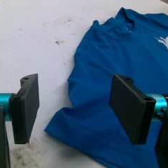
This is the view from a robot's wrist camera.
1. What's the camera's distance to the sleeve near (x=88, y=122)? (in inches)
approximately 5.9 inches
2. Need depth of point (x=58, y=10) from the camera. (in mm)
approximately 288 millimeters
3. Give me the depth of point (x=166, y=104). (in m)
approximately 0.085 meters
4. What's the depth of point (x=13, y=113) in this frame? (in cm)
approximately 7.1 centimeters
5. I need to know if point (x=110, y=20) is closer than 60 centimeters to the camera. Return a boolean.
true
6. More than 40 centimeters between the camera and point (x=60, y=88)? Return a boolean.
false
